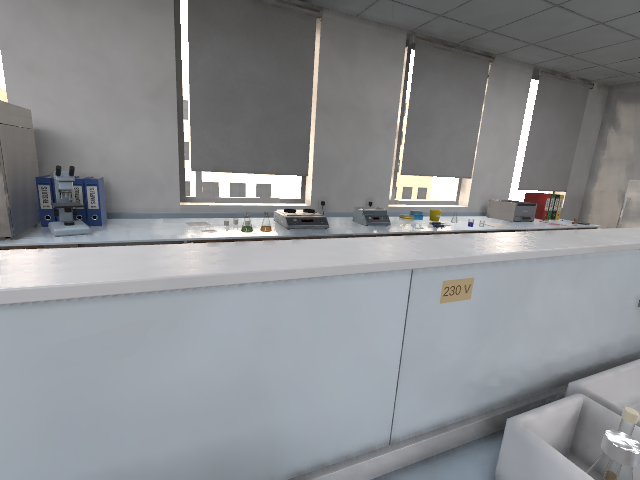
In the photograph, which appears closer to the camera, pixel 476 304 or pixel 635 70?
pixel 476 304

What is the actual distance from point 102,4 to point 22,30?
0.515 metres

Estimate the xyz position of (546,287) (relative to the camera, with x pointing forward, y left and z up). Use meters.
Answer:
(0.659, -0.449, -0.094)

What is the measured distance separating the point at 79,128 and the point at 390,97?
2644mm

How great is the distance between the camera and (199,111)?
260.4 cm

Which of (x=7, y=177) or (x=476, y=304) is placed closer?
(x=476, y=304)

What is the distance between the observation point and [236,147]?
9.108 ft

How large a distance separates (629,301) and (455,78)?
3325mm

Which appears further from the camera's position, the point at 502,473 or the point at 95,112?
the point at 95,112

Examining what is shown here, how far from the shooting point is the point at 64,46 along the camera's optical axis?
222.3 centimetres

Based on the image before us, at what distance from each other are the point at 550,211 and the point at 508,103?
144.8 centimetres

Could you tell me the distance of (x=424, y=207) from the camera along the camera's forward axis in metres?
3.769

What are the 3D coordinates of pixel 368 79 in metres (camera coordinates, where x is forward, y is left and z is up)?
(3.144, -0.459, 1.518)

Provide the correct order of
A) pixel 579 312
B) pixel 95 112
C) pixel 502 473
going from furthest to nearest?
pixel 95 112, pixel 579 312, pixel 502 473

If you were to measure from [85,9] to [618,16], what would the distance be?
399.6 centimetres

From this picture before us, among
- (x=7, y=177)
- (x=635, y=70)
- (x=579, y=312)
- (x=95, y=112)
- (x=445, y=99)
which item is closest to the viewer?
(x=579, y=312)

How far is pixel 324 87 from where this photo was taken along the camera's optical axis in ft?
9.817

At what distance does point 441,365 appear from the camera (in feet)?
1.923

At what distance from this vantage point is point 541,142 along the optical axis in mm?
4247

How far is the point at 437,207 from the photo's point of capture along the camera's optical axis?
151.43 inches

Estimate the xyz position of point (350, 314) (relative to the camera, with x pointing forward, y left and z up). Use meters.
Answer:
(0.480, -0.044, -0.108)

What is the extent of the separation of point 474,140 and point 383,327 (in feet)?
12.776

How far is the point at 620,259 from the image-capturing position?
2.459 feet
